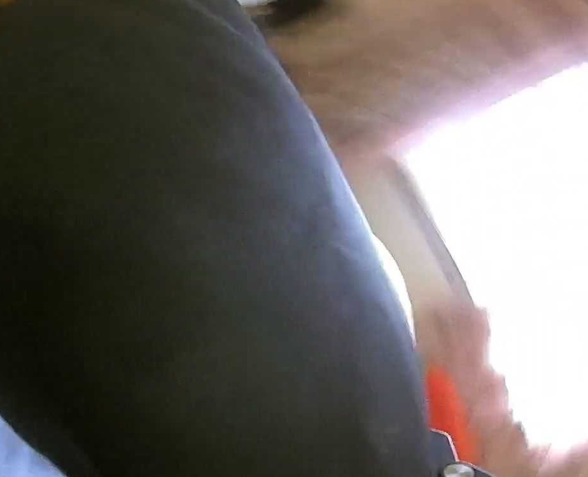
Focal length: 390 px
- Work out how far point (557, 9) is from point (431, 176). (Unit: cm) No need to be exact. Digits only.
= 105
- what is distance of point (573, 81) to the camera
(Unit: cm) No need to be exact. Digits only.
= 123
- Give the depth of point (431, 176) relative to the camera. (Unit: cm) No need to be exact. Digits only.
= 140
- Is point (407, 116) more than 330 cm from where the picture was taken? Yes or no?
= No.
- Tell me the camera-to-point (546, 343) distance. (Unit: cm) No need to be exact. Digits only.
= 118
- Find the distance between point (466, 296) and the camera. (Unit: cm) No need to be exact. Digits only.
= 130
